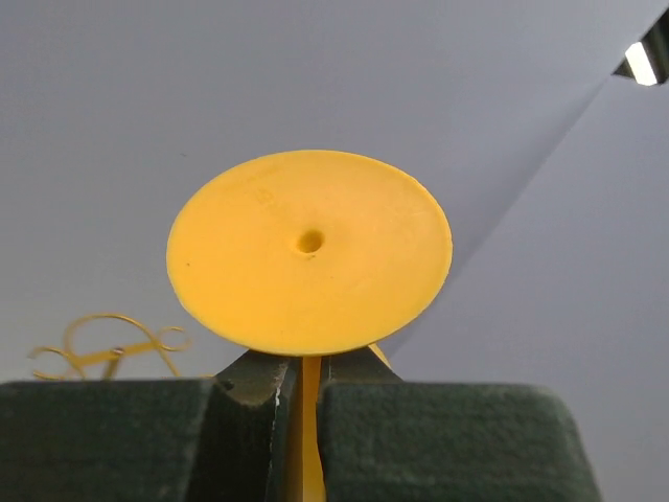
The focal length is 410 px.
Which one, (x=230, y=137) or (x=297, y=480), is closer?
(x=297, y=480)

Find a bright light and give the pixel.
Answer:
(640, 63)

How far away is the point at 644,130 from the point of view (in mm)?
660

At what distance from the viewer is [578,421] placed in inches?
26.21

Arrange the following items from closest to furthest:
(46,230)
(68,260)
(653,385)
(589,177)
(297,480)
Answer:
(297,480) → (46,230) → (68,260) → (653,385) → (589,177)

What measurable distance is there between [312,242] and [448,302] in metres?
0.833

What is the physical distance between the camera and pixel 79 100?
39.8cm

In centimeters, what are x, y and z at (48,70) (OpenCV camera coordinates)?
(-26.8, -17.2, 37.5)

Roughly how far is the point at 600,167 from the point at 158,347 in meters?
0.786

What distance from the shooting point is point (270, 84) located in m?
0.459

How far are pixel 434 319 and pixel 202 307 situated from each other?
87.0 centimetres

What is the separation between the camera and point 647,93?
26.20 inches

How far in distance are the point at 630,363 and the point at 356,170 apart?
2.305 ft

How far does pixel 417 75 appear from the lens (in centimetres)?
54.1

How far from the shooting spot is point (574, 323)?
69.6cm

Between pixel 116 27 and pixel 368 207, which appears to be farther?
pixel 116 27

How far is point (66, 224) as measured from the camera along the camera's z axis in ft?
1.533

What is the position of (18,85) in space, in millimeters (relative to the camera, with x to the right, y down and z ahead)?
(-294, -157, 373)
